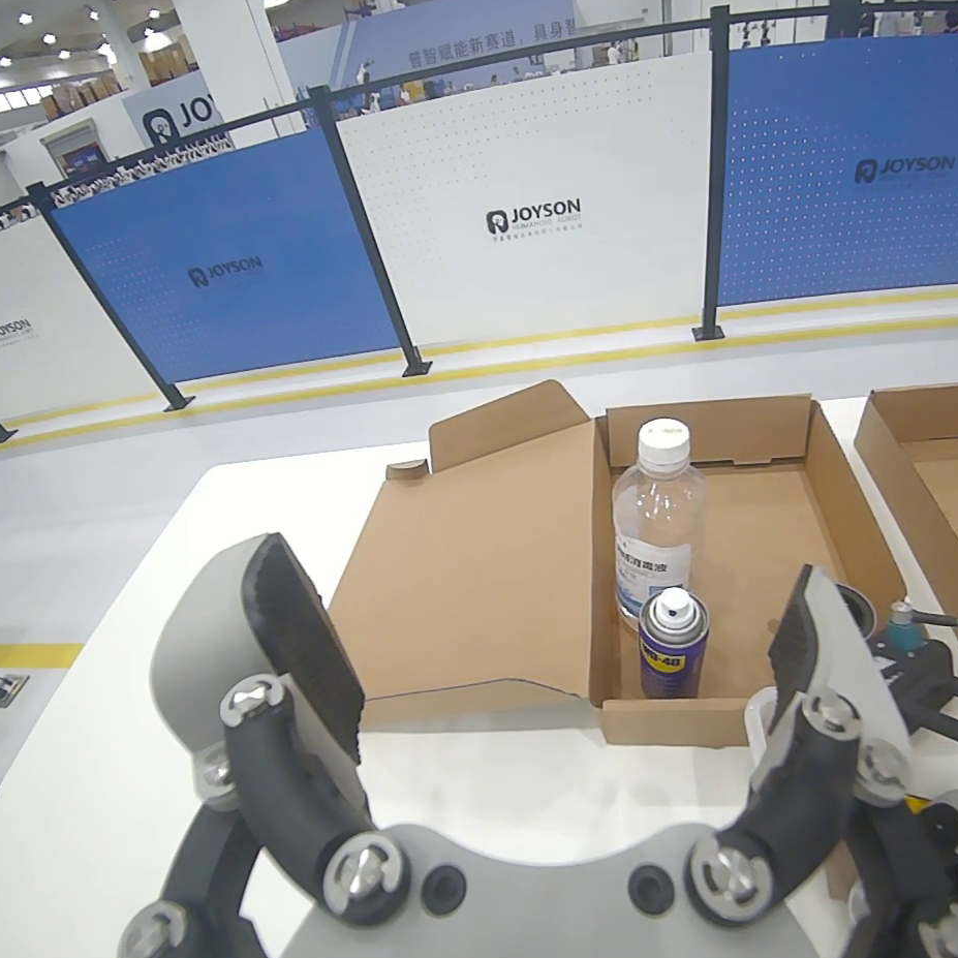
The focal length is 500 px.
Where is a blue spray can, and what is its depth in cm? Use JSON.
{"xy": [674, 647], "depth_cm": 30.0}
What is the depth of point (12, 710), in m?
1.410
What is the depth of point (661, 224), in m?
2.070
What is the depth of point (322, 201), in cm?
204.5
